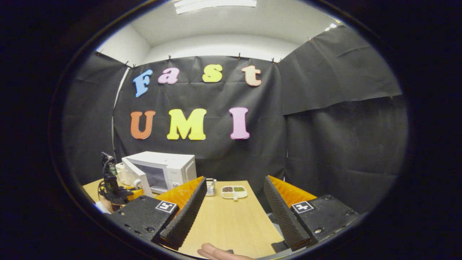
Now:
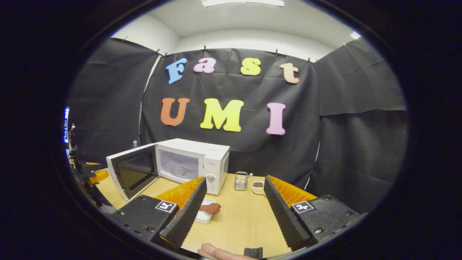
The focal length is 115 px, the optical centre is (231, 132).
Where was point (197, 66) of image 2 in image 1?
[162, 78]
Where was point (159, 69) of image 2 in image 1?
[127, 82]
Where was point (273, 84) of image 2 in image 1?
[235, 89]
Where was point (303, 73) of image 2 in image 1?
[265, 74]
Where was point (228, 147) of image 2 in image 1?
[192, 156]
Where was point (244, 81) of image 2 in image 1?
[206, 89]
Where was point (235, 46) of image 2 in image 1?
[199, 54]
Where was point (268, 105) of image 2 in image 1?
[230, 111]
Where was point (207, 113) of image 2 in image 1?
[172, 124]
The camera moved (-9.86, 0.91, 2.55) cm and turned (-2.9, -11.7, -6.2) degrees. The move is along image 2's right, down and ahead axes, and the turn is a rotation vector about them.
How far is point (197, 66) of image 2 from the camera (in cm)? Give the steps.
Match in image 1: (162, 78)
Lens distortion: too large to triangulate
Estimated depth ≈ 92.4 cm
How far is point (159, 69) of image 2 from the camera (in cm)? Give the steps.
Match in image 1: (127, 82)
Lens distortion: too large to triangulate
Estimated depth ≈ 93.1 cm
